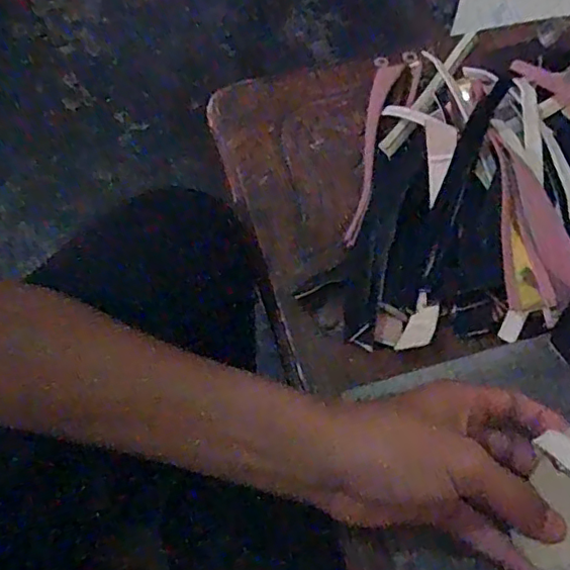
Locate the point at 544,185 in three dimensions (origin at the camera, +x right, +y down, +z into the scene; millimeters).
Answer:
(186, -72, 423)

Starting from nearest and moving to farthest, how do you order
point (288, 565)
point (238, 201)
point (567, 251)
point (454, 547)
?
point (454, 547), point (288, 565), point (567, 251), point (238, 201)

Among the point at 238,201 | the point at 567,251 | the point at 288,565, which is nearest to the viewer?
the point at 288,565

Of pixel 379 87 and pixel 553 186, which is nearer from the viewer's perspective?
pixel 553 186

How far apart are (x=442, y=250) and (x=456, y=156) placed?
7.1cm

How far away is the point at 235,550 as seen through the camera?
1.205 ft

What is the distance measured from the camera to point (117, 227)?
417mm

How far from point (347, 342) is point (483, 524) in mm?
150

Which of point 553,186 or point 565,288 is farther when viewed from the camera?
point 553,186

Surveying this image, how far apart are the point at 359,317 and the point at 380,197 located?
0.099 meters

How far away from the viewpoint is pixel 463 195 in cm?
42.8

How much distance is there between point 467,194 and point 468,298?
78mm

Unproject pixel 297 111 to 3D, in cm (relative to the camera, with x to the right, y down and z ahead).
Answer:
(1.1, -15.1, 51.4)

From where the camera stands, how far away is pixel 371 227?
444 mm

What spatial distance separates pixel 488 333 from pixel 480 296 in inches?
1.01

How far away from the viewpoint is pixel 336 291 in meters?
0.430

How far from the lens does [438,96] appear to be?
514 millimetres

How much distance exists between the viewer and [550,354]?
0.393m

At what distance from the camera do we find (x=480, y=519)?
1.000ft

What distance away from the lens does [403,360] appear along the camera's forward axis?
40.3 cm

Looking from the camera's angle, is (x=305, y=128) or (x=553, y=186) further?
(x=305, y=128)

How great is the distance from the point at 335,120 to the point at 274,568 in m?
0.353

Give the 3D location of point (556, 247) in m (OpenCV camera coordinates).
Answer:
(0.185, -0.026, 0.402)
